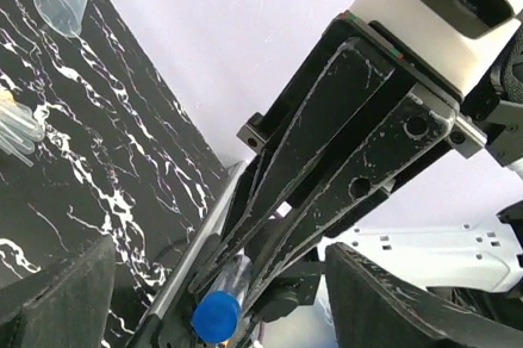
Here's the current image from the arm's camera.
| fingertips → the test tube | 2.3 cm |
